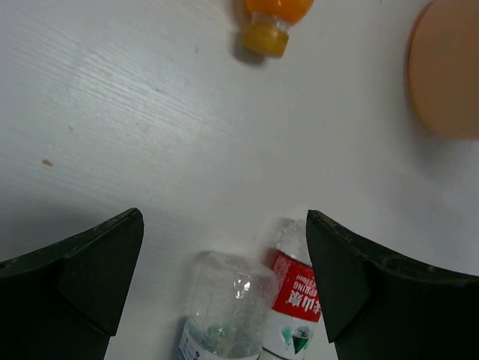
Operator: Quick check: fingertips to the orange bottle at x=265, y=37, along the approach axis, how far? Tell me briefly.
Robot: Estimated 174 mm.
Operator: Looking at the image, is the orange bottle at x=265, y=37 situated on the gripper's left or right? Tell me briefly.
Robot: Going by the photo, right.
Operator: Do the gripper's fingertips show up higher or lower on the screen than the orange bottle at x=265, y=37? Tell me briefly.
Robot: In the shot, the gripper's fingertips appear lower than the orange bottle at x=265, y=37.
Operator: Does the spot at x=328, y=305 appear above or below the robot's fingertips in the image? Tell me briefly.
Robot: In the image, the spot at x=328, y=305 is below the robot's fingertips.
